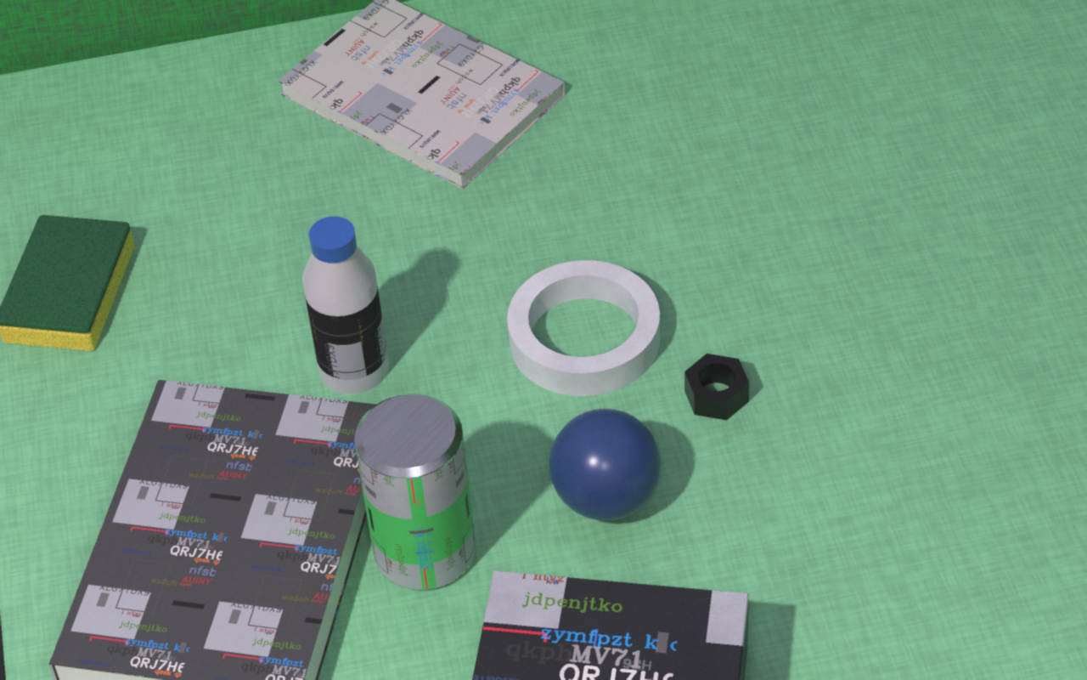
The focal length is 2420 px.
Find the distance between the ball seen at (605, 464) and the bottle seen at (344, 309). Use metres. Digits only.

0.21

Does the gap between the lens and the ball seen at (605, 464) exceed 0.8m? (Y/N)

Y.

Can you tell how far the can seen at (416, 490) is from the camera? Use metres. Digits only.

1.46

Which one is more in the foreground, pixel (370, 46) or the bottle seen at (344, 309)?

bottle seen at (344, 309)

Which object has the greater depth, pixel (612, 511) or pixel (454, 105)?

pixel (454, 105)

